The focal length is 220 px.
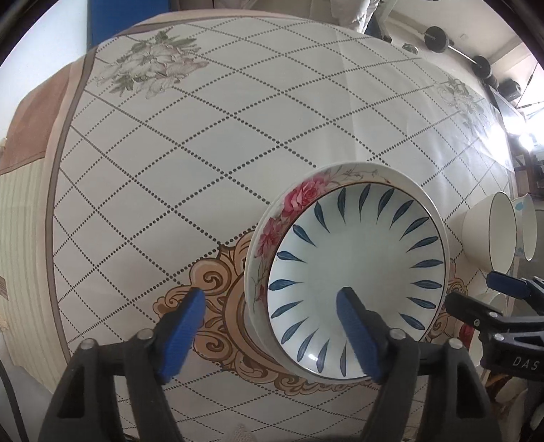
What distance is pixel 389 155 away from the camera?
21.2 cm

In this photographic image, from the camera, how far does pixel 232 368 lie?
18.7cm

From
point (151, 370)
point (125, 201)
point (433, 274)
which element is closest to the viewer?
point (151, 370)

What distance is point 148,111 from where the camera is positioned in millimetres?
200

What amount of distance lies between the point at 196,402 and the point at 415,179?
14.60 inches

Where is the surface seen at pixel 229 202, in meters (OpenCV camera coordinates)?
(-0.039, -0.017, 0.199)

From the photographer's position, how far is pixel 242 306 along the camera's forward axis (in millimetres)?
193

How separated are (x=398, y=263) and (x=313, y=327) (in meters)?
0.102

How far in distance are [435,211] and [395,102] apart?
152mm

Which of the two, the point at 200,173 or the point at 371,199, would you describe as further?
the point at 200,173

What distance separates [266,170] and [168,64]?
0.202 m

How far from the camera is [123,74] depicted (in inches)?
7.94

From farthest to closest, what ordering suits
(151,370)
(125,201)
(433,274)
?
1. (125,201)
2. (433,274)
3. (151,370)

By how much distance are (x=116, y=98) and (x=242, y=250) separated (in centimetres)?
26.0

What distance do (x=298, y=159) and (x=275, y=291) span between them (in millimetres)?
125

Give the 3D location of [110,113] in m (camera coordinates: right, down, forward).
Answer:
(-0.205, -0.140, 0.198)

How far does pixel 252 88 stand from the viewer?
8.19 inches

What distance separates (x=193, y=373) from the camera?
0.602ft

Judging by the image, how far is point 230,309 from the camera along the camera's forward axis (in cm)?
19.2

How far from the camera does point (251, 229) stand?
19.9cm

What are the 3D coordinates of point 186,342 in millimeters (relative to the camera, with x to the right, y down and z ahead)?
(-37, 53, 80)

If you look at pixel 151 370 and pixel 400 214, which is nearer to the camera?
pixel 151 370

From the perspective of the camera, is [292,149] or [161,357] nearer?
[161,357]
